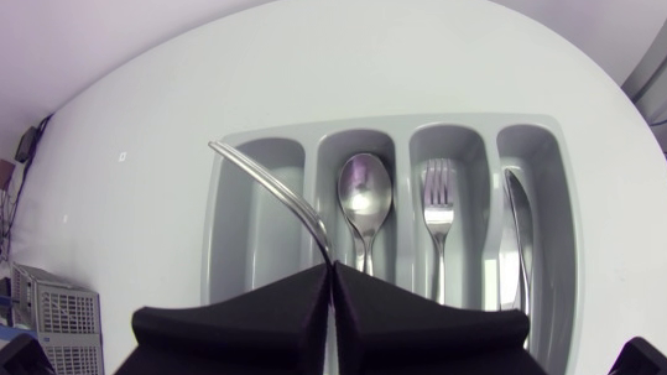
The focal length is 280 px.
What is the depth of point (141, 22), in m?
0.391
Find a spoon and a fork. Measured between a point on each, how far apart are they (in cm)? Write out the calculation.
Spoon: pixel (364, 180), depth ≈ 21.9 cm
Fork: pixel (438, 180), depth ≈ 21.4 cm
Difference across the image ≈ 6.0 cm
Depth difference = 21.9 − 21.4 = 0.5 cm
Distance = √(difference across the image² + depth difference²) = √(6.0² + 0.5²) = 6.0 cm
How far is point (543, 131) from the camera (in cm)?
16.9
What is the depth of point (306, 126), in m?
0.210
